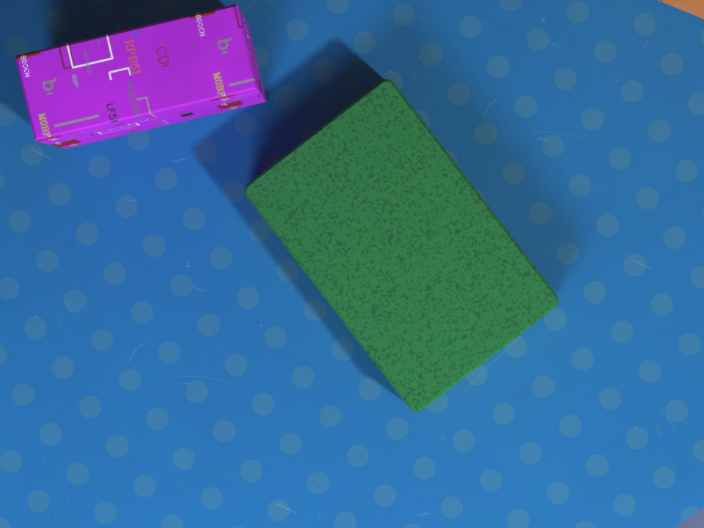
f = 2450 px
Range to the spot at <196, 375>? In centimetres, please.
Roughly 92.4 cm.
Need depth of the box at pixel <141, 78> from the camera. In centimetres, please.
Roughly 83.2 cm.
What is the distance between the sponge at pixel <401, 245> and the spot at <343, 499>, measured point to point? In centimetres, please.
Roughly 10.2 cm.
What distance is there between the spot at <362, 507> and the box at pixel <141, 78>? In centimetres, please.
Roughly 19.6 cm.
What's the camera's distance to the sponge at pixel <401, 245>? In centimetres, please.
Roughly 89.8 cm.
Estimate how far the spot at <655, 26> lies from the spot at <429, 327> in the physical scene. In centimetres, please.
Roughly 14.4 cm.
